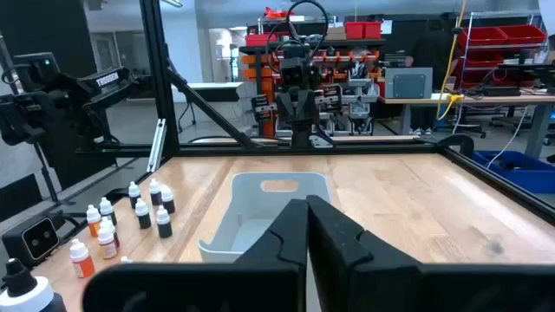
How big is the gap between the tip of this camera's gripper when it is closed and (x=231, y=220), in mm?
318

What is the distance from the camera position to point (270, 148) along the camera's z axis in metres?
0.764

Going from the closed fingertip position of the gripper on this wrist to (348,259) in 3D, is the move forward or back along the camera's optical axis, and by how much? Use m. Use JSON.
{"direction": "back", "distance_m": 0.047}

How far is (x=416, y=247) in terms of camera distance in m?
0.382

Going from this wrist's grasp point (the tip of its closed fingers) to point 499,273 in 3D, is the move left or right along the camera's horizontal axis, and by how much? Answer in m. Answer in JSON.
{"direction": "right", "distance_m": 0.018}

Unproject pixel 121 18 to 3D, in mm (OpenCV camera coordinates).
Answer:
(-2136, -1870, 3813)

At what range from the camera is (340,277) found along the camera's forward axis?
2.63 inches

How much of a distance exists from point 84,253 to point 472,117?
4.324m

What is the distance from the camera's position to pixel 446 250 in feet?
1.224

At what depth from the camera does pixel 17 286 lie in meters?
0.209

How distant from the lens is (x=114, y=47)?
12.784 ft

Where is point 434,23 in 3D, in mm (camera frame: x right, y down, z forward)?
(1898, -1630, 3455)

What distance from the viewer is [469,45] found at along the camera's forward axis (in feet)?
11.526

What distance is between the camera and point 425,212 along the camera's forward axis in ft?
1.538

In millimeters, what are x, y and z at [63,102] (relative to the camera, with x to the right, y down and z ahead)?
(-520, -130, 678)

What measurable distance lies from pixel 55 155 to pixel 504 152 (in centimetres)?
369.0

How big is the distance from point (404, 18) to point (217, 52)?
2.652 m

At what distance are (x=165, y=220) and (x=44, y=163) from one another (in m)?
2.277

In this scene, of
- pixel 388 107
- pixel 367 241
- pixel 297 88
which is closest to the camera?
pixel 367 241

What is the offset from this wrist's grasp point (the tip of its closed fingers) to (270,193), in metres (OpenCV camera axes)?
(-0.024, 0.039, 0.330)

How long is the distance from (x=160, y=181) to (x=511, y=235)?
634 millimetres

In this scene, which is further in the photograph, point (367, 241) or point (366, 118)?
point (366, 118)

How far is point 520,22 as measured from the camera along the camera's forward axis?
12.330 feet

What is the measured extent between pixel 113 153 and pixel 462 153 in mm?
927

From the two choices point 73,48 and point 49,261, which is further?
point 73,48

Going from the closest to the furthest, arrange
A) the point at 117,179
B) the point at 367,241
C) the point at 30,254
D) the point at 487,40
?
the point at 367,241, the point at 30,254, the point at 117,179, the point at 487,40
